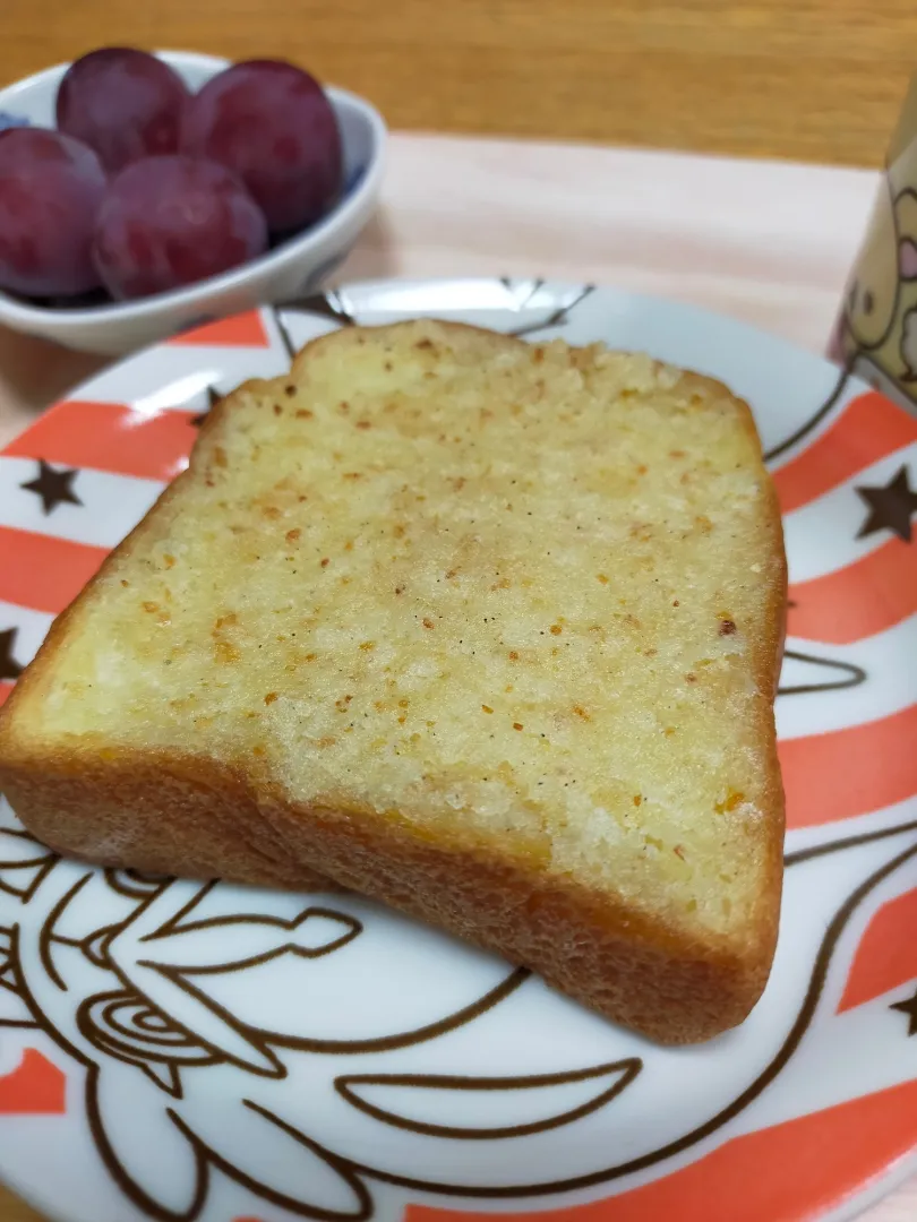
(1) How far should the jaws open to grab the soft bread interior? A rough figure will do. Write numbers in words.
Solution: Four inches.
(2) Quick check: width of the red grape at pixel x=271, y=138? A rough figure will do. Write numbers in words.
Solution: One inch.
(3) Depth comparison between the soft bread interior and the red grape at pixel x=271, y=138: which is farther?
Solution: The red grape.
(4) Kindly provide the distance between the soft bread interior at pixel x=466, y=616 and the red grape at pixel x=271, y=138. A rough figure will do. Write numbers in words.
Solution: Four inches.
